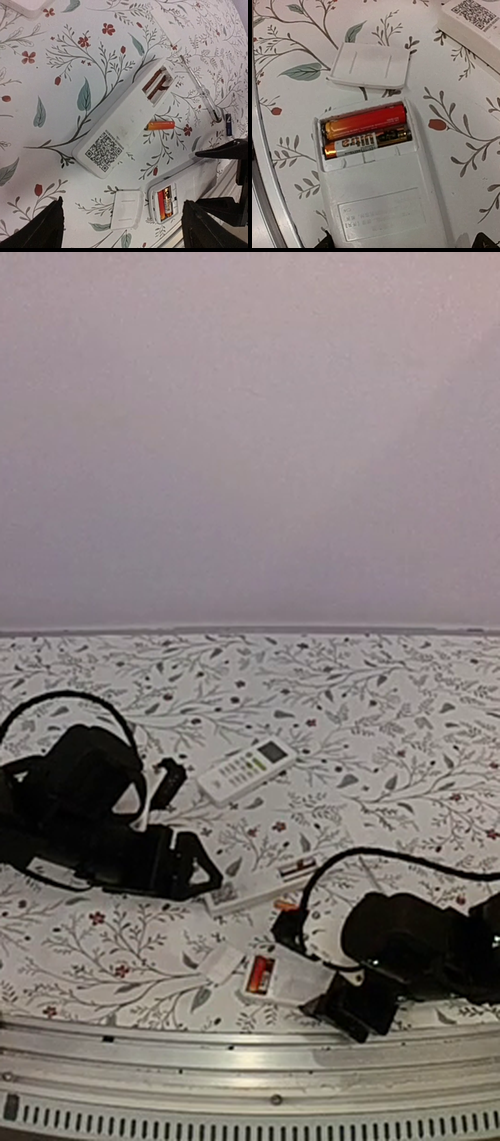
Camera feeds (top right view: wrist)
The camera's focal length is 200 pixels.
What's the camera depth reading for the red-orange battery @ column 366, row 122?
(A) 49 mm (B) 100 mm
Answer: B
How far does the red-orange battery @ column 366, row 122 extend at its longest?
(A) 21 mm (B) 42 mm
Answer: B
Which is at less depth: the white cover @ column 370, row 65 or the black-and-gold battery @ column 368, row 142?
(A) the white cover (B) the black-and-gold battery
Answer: B
